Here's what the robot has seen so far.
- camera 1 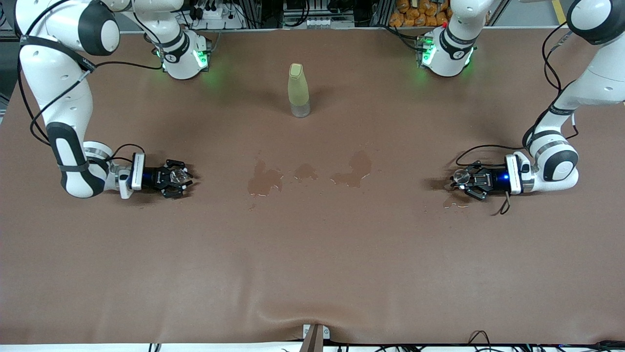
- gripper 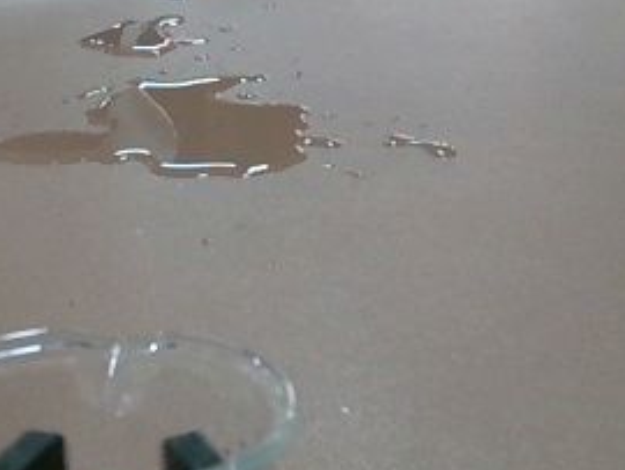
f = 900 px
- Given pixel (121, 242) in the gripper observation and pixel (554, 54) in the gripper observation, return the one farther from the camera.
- Pixel (554, 54) in the gripper observation
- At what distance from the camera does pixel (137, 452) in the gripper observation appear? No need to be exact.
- 0.19 meters
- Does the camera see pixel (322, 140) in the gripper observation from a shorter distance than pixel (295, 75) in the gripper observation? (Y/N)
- Y
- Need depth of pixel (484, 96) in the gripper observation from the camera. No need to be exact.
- 0.41 meters
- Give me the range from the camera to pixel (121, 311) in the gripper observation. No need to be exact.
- 0.26 meters
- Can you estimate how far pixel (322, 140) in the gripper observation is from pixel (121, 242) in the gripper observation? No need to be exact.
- 0.11 meters
